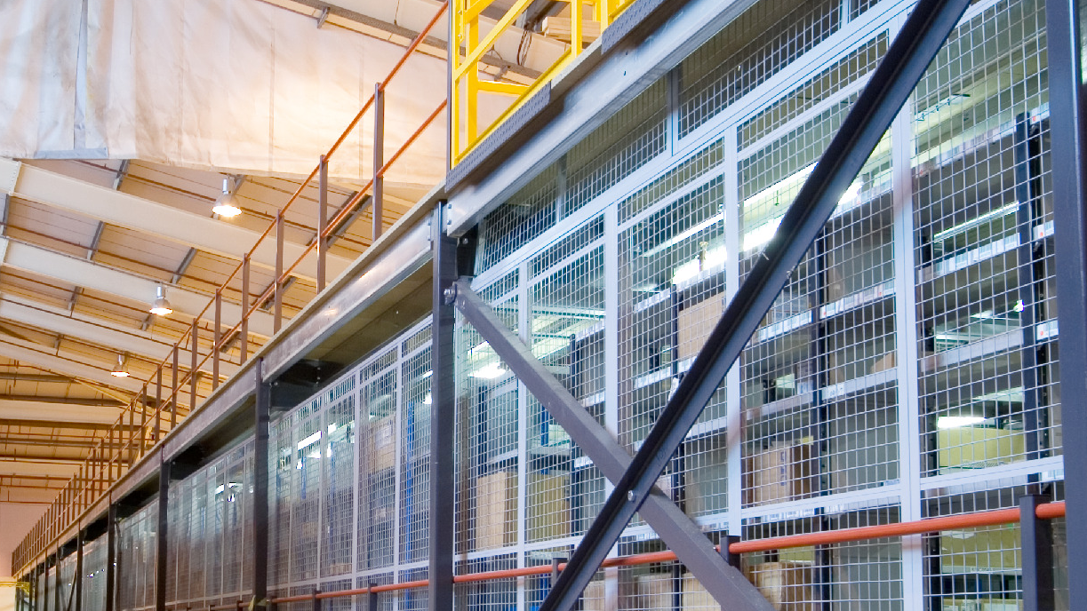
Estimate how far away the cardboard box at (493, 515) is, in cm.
680.5
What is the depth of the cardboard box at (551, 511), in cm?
622.7
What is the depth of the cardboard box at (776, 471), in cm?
444.5
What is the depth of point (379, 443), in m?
8.906
